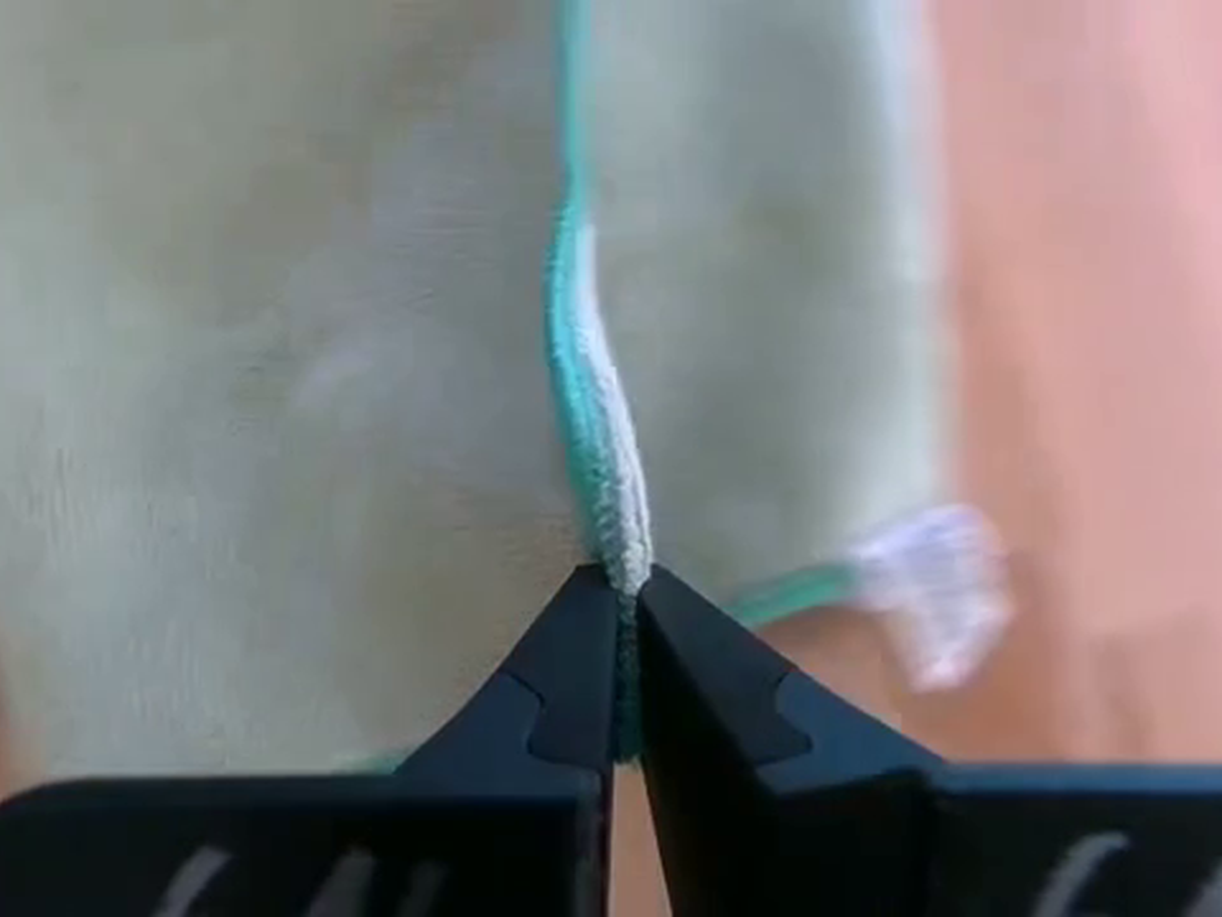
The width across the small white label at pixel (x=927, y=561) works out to 2.8 centimeters.
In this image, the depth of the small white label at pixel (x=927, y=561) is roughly 17.3 centimeters.
